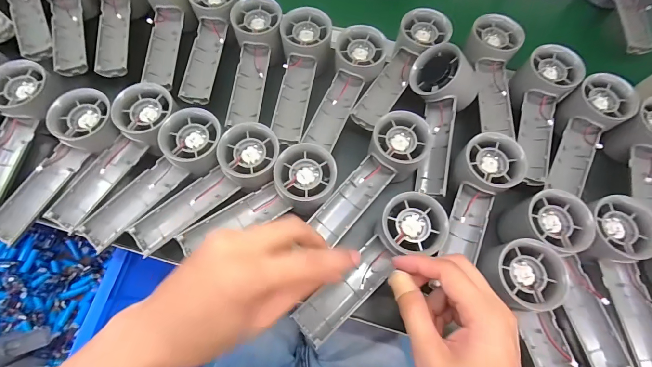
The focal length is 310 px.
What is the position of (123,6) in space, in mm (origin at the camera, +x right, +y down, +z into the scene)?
(-245, -215, 373)

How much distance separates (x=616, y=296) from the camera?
28.7cm

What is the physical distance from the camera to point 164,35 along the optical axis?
14.71 inches

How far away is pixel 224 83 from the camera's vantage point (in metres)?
0.344

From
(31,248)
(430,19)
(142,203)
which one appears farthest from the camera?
(31,248)

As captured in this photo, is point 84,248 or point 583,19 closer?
point 583,19

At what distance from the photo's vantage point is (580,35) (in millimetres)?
491

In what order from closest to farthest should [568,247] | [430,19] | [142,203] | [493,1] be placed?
[568,247]
[142,203]
[430,19]
[493,1]

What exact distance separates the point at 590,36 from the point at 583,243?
0.403 meters

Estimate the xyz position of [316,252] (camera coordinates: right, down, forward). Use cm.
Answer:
(-0.6, 4.4, 19.7)

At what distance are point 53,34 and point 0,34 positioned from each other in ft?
0.197

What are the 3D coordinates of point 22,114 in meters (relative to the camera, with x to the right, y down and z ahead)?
(-0.302, -0.068, 0.308)

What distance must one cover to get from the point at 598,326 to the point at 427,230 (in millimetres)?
169

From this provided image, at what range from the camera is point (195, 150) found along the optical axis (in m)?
0.297

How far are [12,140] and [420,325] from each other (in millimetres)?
425

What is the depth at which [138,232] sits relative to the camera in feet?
0.951

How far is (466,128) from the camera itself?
34.1cm

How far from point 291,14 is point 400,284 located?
305mm

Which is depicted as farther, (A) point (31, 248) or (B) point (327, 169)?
(A) point (31, 248)

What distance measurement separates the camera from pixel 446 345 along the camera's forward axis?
20.5 cm

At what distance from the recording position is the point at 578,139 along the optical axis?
32.9 cm

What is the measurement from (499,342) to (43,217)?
1.272 feet

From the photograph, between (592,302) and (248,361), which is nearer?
(592,302)
